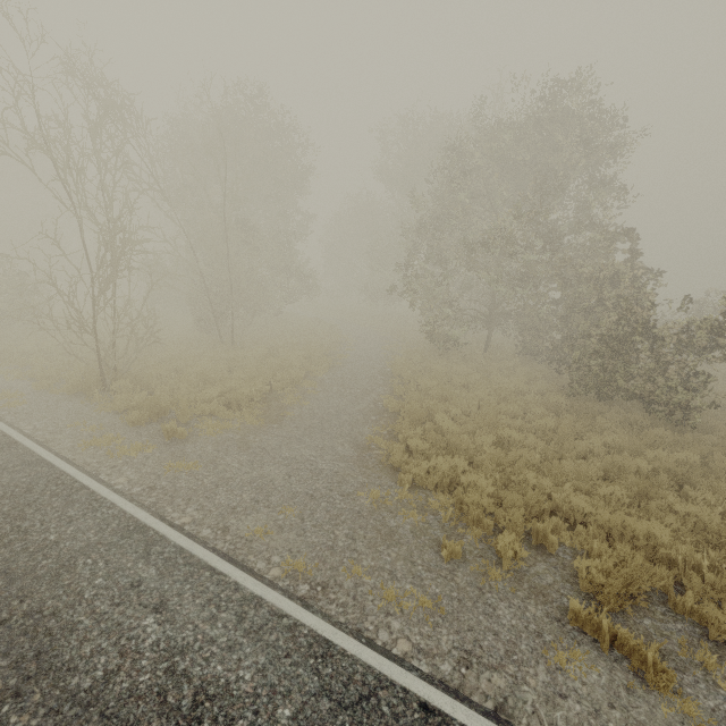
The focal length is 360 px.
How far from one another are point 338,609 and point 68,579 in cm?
347

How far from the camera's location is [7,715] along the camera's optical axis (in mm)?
3217

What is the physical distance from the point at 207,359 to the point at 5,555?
35.8ft

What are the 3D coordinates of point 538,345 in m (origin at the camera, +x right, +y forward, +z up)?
(8.88, 18.39, 0.89)

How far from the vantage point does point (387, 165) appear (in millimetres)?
27875

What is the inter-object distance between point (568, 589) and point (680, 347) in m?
9.00

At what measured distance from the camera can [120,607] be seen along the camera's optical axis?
14.1 ft

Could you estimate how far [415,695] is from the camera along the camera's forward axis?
3.67 metres

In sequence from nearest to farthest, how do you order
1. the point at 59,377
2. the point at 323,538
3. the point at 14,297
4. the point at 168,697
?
1. the point at 168,697
2. the point at 323,538
3. the point at 59,377
4. the point at 14,297

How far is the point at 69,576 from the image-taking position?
466 centimetres

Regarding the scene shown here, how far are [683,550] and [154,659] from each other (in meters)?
7.55

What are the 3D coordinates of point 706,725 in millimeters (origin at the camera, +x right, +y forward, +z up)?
(3528, 3732, -3727)

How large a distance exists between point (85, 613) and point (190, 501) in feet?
7.95

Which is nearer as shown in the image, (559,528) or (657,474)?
(559,528)

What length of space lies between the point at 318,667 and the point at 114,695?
1926 mm

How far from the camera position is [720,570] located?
557cm

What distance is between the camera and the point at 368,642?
423cm

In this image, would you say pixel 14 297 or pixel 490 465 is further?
pixel 14 297

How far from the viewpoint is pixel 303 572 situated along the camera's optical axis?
17.2 feet

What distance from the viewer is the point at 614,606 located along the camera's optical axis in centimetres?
487

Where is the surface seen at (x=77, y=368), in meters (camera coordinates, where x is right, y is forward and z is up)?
(-9.62, 12.24, -0.17)

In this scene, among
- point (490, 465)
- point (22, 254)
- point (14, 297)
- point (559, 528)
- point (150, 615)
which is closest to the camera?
point (150, 615)

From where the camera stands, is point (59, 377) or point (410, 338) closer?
point (59, 377)
